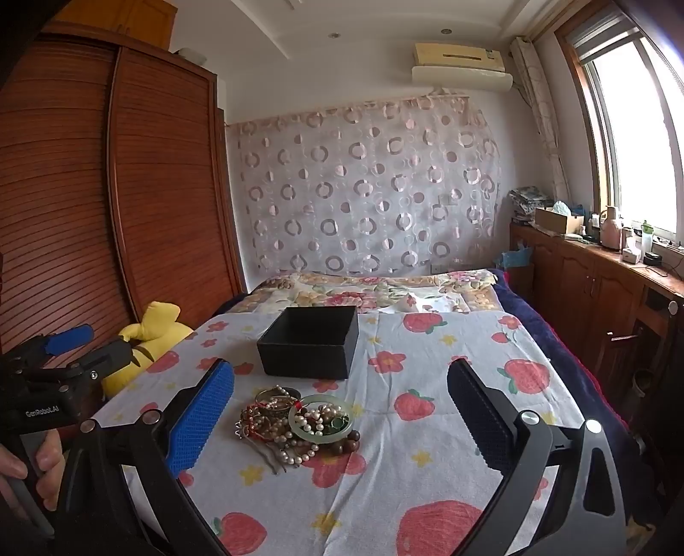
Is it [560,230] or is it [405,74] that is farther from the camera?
[405,74]

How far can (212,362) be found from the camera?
41.2cm

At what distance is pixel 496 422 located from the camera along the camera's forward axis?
0.063 m

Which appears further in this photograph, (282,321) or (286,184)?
(286,184)

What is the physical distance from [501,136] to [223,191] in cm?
219.4

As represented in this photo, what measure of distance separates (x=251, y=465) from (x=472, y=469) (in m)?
0.221

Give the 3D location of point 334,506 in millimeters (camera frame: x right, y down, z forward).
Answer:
(-5, 190, 171)

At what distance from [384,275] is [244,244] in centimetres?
134.4

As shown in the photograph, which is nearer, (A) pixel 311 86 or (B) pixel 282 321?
(B) pixel 282 321

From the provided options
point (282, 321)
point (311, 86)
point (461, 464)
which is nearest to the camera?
point (461, 464)

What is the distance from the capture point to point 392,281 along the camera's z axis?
1.483m

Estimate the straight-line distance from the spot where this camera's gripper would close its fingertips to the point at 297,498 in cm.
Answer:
16.8

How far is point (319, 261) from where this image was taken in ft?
7.655

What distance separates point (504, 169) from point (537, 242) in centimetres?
73.4

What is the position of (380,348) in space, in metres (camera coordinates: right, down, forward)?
(0.063, 0.096, 0.409)

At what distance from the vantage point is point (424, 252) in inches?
84.62

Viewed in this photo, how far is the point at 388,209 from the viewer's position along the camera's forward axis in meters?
2.077

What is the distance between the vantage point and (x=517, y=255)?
5.189ft

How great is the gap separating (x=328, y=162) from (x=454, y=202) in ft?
3.571

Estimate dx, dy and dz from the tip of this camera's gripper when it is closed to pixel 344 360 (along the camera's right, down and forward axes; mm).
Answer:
(3, 57, 205)

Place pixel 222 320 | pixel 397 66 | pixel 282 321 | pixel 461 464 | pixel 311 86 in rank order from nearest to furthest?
pixel 461 464 → pixel 282 321 → pixel 222 320 → pixel 397 66 → pixel 311 86

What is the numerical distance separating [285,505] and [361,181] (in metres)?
2.158

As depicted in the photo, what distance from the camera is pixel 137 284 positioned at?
0.772 m

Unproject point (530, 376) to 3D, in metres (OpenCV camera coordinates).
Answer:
(0.260, 0.121, 0.277)

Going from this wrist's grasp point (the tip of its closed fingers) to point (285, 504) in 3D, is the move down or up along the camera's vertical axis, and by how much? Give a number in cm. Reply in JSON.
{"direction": "down", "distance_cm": 15.8}

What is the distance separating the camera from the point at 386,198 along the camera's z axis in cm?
204.9

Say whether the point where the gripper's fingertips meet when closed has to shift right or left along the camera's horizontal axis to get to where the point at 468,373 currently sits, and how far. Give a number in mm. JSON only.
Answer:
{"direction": "right", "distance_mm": 47}
